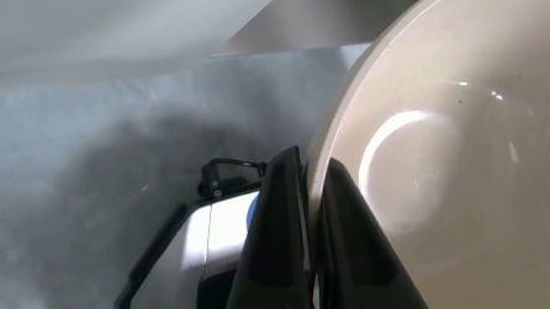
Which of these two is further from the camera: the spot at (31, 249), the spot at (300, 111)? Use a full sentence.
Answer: Comparing how far the spot at (31, 249) and the spot at (300, 111) are from the camera, the farther is the spot at (300, 111).
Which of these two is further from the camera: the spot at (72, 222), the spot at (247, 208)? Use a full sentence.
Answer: Comparing how far the spot at (72, 222) and the spot at (247, 208) are from the camera, the farther is the spot at (72, 222).
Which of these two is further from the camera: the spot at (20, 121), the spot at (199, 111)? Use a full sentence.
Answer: Comparing how far the spot at (20, 121) and the spot at (199, 111) are from the camera, the farther is the spot at (199, 111).
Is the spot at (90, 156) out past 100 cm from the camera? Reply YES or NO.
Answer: NO
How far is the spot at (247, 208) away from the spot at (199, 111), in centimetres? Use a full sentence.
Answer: The spot at (247, 208) and the spot at (199, 111) are 28.9 cm apart.
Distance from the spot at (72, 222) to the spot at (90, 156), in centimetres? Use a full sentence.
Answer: The 3D distance between the spot at (90, 156) and the spot at (72, 222) comes to 11.3 cm.
